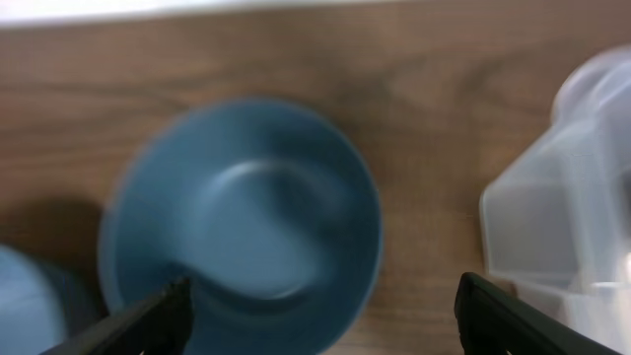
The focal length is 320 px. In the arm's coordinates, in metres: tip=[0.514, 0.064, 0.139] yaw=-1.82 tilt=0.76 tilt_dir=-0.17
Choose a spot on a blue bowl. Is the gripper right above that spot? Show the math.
Blue bowl: pixel (244, 212)
Going straight down, the gripper lands at: (328, 282)
Error right in the picture ≈ -0.068 m
Error up in the picture ≈ 0.053 m
Picture right, in the arm's axes = (cos(yaw), sin(yaw)) = (cos(-1.82), sin(-1.82)) = (-0.247, -0.969)
Picture up, in the arm's axes = (-sin(yaw), cos(yaw)) = (0.969, -0.247)
Move = error right × picture right + error up × picture up = -0.068 × (-0.247, -0.969) + 0.053 × (0.969, -0.247) = (0.068, 0.053) m
Goal = tip + move = (0.514, 0.064) + (0.068, 0.053) = (0.582, 0.117) m
Length of the move = √(0.068² + 0.053²) = 0.086 m
Lined up (within 0.02 m)? 0.086 ≥ 0.02, so no
